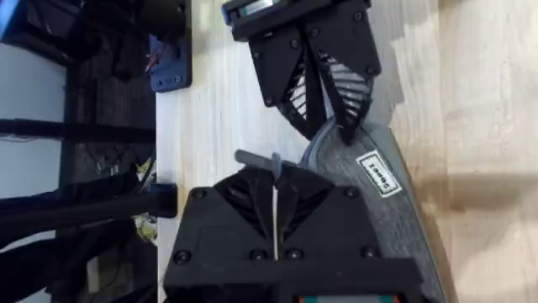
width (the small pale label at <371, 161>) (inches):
0.6
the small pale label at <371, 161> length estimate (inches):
1.4
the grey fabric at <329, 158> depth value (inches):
9.3
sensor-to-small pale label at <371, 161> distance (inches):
9.4
